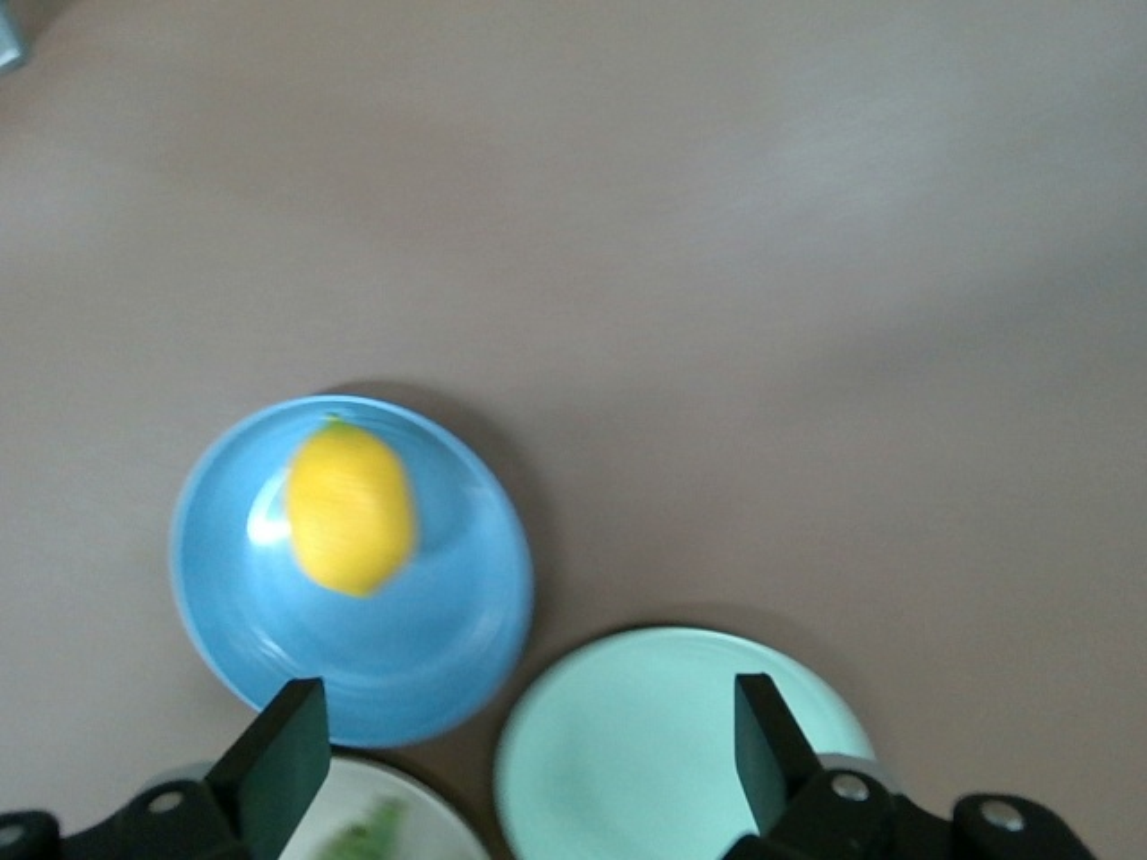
From the middle of the image, which direction, right or left, should a sideways sweep go so that it meets the lemon on its way to the border?
A) left
B) right
Answer:
A
Should someone behind the camera, looking the same way, grab the lemon with their left or right hand to avoid reaching across their body?
A) right
B) left
Answer:
B
